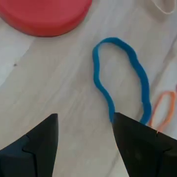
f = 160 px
* **depth to pixel (173,79):** 27.5 centimeters
* **depth to pixel (102,17):** 24.6 centimeters
* **depth to pixel (75,45):** 22.8 centimeters
* **depth to pixel (173,169):** 5.6 centimeters
* **depth to pixel (31,90):** 20.2 centimeters
